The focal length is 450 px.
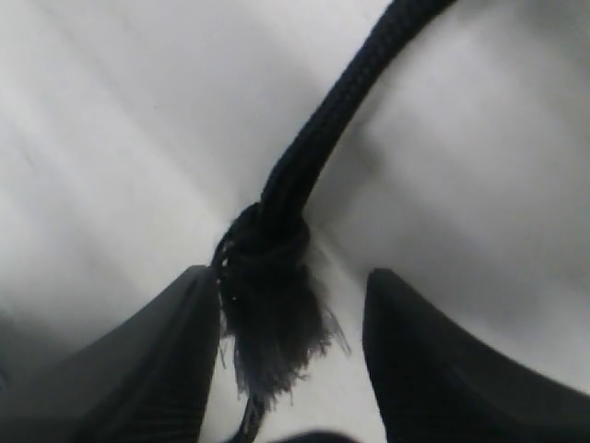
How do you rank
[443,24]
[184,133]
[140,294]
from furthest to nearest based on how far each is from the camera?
[140,294] → [184,133] → [443,24]

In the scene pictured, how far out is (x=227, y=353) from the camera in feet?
0.565

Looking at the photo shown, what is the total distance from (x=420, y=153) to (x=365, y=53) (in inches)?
1.07

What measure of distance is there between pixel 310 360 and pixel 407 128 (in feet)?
0.283

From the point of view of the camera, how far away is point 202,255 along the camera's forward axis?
0.517ft

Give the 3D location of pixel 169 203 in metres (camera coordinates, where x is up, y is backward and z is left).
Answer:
(-0.001, -0.155, 0.042)

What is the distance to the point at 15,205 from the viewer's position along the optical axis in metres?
0.197

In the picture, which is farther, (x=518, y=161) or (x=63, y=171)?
(x=63, y=171)

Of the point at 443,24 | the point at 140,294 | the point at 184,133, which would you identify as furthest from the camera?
the point at 140,294

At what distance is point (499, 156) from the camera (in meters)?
0.103

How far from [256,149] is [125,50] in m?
0.050

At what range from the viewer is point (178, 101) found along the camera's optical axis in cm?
13.6

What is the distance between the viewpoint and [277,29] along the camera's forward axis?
0.113 meters

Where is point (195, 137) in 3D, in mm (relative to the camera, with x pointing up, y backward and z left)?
(19, -139, 30)

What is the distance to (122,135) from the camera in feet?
0.500

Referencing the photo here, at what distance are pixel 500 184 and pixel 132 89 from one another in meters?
0.109

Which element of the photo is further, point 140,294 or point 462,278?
point 140,294

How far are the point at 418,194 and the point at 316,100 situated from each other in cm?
3.5

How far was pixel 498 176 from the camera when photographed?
0.346 ft

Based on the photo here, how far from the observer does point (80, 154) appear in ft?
0.544

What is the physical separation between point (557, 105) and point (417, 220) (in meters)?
0.041

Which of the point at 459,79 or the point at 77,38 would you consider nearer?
the point at 459,79

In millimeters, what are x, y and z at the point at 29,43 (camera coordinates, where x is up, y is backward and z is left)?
(52, -153, 88)
